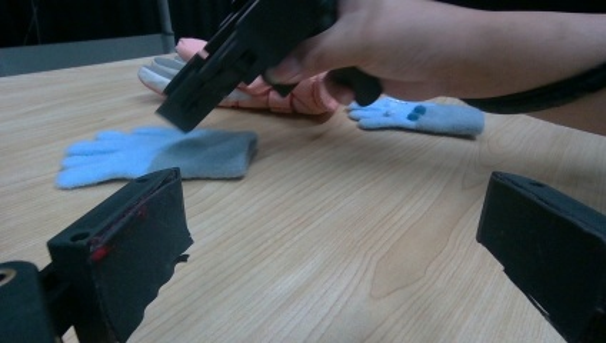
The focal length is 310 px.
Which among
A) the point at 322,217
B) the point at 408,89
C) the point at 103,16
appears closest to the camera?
the point at 322,217

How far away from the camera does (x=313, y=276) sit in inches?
6.22

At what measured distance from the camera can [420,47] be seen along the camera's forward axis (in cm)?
18.7

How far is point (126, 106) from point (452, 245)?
1.054 feet

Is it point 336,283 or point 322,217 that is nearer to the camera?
point 336,283

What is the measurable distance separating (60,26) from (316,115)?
1587 mm

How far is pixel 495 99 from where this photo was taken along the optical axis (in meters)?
0.209

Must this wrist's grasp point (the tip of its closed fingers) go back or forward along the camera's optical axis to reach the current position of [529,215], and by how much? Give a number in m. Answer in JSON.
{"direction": "back", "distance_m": 0.039}

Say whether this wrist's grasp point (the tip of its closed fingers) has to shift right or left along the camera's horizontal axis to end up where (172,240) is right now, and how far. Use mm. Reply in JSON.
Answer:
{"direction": "left", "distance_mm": 44}

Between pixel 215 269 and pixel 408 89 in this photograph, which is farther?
pixel 408 89

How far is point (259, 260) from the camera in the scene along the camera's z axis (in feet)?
0.539

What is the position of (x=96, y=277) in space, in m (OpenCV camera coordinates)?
(-0.038, 0.019, 0.056)

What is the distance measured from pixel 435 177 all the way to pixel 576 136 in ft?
0.677

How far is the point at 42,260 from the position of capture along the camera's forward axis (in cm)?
15.4

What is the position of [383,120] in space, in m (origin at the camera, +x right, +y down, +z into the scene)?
(0.080, -0.051, 0.309)

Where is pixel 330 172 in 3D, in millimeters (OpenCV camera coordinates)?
(21, 0, 239)

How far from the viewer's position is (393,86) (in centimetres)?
22.3

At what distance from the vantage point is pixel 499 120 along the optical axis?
1.143ft

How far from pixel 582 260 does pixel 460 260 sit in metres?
0.119

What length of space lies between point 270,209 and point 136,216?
0.436 ft

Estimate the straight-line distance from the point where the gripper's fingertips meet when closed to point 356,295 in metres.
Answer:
0.066

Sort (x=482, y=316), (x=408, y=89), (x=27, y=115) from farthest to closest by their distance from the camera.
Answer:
(x=27, y=115) > (x=408, y=89) > (x=482, y=316)

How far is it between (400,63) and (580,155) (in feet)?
0.744

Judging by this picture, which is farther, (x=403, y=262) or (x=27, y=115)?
(x=27, y=115)

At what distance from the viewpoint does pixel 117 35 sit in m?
1.502

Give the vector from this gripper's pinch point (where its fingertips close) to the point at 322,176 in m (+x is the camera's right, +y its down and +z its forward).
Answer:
(0.005, -0.004, 0.120)

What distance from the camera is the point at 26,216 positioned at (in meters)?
0.179
